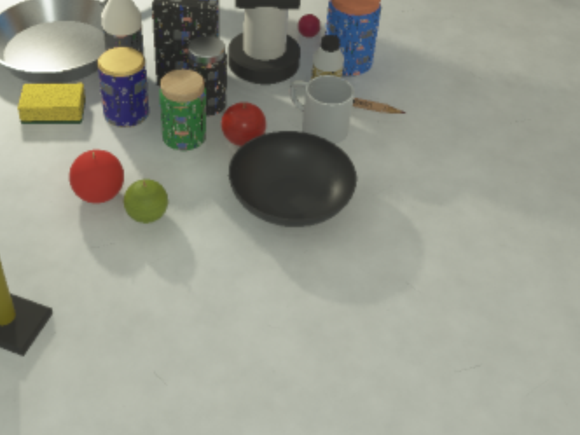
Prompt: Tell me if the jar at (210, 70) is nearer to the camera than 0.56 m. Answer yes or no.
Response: no

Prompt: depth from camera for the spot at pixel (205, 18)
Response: The camera is separated from the spot at pixel (205, 18) by 1.22 m.

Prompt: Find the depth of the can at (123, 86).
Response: Seen from the camera, the can at (123, 86) lies at a depth of 1.19 m.

